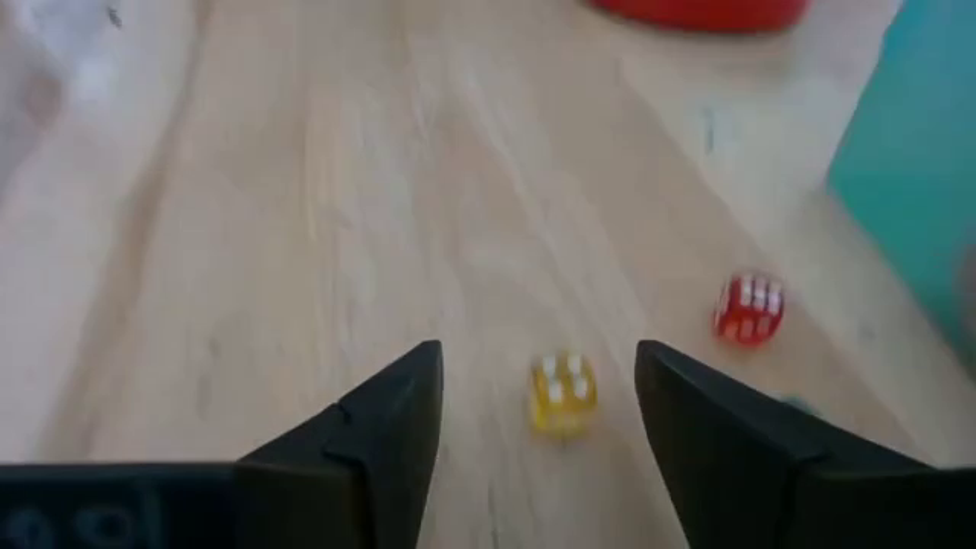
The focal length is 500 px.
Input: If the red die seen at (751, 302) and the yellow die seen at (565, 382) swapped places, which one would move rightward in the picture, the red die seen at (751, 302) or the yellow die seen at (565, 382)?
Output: The yellow die.
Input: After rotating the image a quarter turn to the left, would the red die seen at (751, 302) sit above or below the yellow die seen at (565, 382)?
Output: Above.
